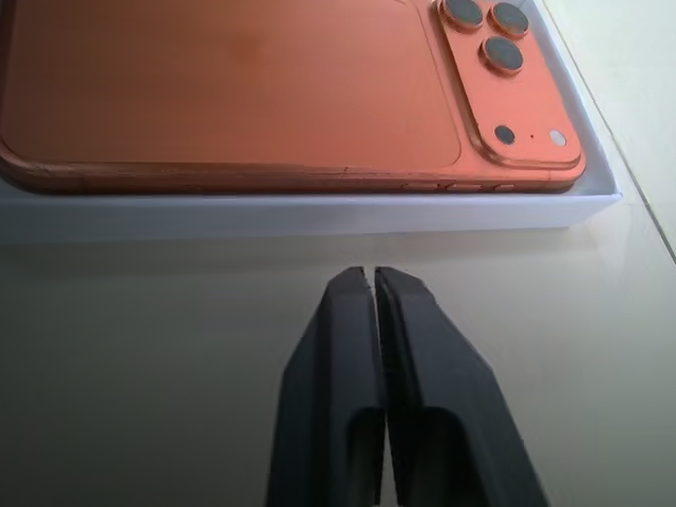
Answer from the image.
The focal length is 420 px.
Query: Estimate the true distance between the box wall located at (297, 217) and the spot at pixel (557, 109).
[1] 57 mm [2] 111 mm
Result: 2
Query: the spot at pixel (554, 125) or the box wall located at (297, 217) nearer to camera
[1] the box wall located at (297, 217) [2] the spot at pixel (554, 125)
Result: 1
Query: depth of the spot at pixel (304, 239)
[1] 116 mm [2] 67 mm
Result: 1
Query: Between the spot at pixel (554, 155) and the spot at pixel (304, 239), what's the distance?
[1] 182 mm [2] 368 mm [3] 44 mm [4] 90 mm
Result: 4
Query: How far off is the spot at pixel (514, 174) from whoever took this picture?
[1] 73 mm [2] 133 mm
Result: 2
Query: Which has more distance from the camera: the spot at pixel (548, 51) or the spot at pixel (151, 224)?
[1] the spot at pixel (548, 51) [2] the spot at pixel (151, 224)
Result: 1
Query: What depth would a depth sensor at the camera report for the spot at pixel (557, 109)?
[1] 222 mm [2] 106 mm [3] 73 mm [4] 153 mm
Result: 4
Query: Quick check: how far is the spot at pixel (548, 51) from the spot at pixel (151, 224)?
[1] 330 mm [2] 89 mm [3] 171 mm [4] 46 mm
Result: 3
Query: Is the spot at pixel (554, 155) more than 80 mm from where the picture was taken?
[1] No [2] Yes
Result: 2
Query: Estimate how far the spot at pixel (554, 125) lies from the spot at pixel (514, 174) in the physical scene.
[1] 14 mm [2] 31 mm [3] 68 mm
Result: 2
